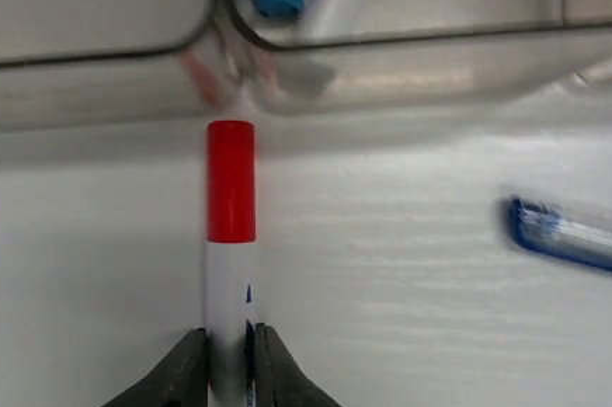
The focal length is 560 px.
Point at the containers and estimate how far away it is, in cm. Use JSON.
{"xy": [82, 63], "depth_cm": 8.9}
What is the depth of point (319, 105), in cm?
14.0
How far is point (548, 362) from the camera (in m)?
0.15
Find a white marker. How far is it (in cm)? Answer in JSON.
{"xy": [230, 295], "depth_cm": 14.3}
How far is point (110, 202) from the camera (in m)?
0.15
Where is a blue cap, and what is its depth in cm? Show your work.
Position in the image: (586, 240)
Endpoints: (590, 267), (602, 216)
Apparent span = √((602 - 590)² + (267 - 216)²) = 52 px
Actual span ≈ 1.4 cm
Depth = focal length × actual span / apparent span = 560 × 1.4 / 52 = 15.1 cm
